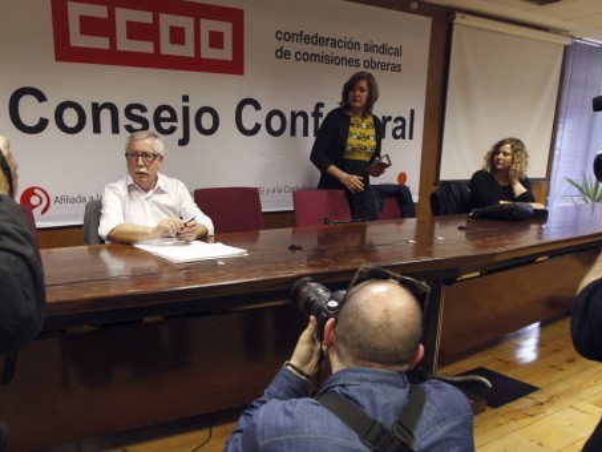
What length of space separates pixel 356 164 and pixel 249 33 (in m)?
1.27

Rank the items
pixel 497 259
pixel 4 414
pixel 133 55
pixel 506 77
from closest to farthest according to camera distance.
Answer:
pixel 4 414
pixel 497 259
pixel 133 55
pixel 506 77

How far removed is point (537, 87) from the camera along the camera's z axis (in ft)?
18.0

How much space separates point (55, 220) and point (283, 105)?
1.95m

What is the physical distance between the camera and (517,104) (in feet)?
17.6

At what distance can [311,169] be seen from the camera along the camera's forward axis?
4.02 m

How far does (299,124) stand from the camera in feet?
12.8

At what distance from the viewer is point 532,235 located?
7.91 ft

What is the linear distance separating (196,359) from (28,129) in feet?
6.61

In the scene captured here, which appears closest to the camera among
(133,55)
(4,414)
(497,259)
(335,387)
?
(335,387)

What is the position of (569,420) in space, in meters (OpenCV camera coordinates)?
(1.13, 0.83, 2.14)

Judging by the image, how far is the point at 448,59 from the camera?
15.2 feet

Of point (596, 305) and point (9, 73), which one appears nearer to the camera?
point (596, 305)

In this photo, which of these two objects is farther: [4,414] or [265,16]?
[265,16]

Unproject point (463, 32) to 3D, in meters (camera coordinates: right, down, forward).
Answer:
(1.53, -1.85, 4.69)

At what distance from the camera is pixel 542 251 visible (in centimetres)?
228

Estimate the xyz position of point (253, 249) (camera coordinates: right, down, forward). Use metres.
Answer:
(-0.20, 0.09, 1.87)

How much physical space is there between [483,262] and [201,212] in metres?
1.42

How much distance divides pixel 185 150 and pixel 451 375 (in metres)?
2.25

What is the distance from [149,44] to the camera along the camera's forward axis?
10.0 feet

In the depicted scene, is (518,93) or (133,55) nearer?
(133,55)

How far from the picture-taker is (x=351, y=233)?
2.31 m

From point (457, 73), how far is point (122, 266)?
4.18 m
